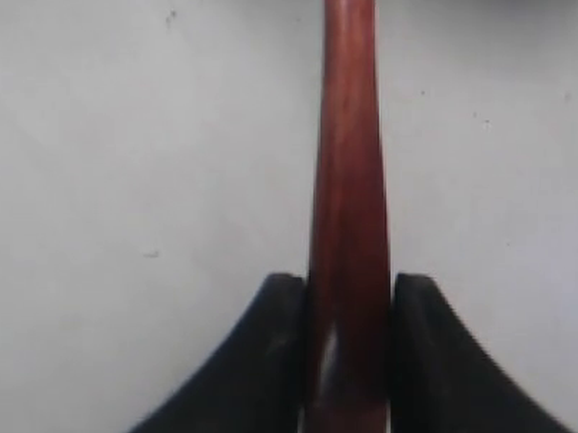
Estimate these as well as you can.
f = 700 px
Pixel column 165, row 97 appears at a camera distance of 9 inches.
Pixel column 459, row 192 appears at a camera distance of 12 inches.
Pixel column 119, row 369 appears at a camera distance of 10 inches.
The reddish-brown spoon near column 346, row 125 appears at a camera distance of 4 inches.
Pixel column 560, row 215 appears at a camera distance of 13 inches.
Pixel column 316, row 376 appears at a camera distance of 4 inches.
